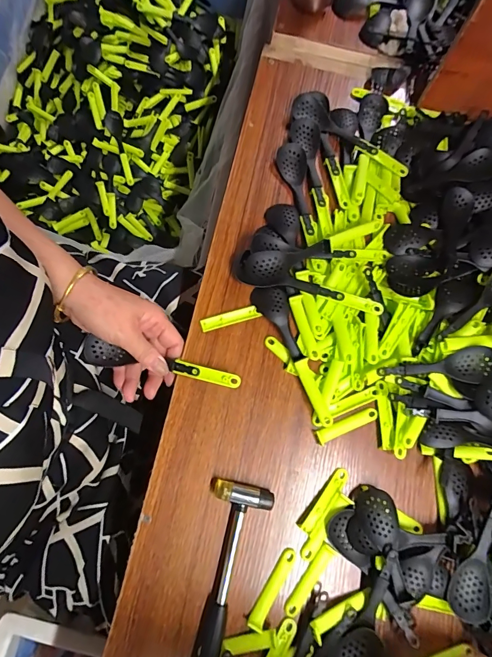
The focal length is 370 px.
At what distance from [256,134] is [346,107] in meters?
0.145

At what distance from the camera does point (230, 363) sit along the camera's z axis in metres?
0.425

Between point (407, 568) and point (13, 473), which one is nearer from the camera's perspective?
point (13, 473)

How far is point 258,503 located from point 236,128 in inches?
26.97

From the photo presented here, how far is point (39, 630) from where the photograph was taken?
51.3 cm

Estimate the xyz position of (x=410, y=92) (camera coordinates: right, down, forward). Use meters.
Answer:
(0.245, -0.353, 0.554)

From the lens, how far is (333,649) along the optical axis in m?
0.359

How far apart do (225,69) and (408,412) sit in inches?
34.07

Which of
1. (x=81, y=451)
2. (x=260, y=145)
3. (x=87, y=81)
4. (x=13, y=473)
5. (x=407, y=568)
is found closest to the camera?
(x=13, y=473)

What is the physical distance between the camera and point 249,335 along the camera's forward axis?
43.1 cm

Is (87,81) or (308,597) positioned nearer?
(308,597)

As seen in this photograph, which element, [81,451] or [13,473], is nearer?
[13,473]

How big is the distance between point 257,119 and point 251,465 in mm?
446

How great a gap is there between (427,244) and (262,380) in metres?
0.267

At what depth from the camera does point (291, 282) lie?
0.438 metres

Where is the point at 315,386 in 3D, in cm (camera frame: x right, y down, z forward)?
(7.8, 6.5, 41.5)

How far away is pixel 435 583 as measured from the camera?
37.5 centimetres

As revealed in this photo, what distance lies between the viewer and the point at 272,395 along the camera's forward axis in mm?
419

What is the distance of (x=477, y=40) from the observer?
1.403 ft

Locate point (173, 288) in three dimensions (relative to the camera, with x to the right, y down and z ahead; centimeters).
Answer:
(-10.0, -5.5, 51.5)

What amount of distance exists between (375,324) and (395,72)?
0.395 metres

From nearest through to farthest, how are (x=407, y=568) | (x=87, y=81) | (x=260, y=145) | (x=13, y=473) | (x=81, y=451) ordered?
(x=13, y=473) < (x=407, y=568) < (x=81, y=451) < (x=260, y=145) < (x=87, y=81)

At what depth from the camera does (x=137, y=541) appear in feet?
1.224
